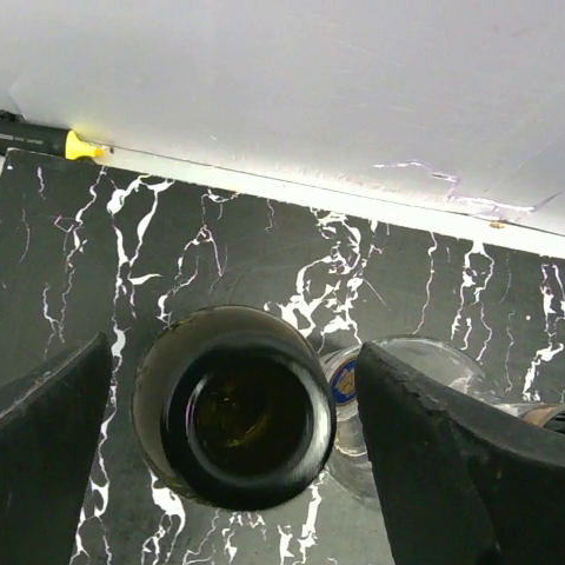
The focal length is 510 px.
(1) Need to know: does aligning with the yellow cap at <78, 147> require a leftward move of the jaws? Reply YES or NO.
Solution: YES
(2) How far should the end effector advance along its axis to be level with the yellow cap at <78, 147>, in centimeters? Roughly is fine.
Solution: 26 cm
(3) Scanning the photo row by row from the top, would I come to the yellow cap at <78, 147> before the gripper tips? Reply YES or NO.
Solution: YES
